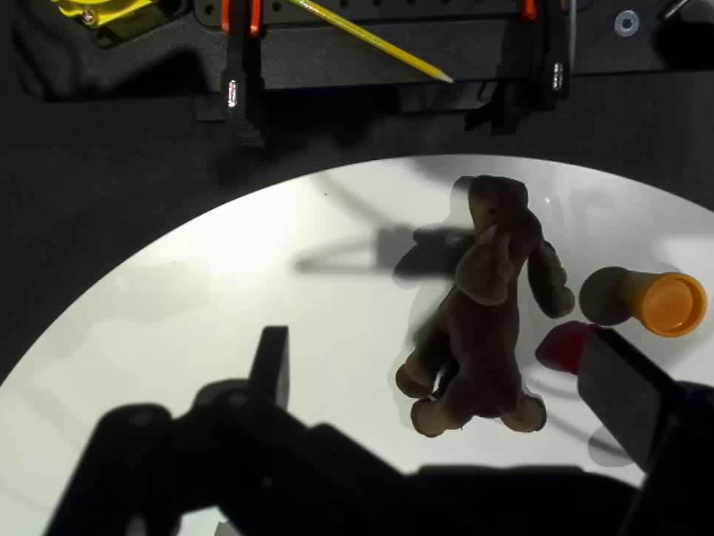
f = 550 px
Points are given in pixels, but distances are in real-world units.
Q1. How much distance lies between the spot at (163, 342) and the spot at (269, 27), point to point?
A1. 27.4 centimetres.

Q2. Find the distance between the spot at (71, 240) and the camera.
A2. 112.4 centimetres.

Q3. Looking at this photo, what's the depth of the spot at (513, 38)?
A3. 42.0 centimetres.

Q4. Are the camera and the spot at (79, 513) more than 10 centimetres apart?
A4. No.

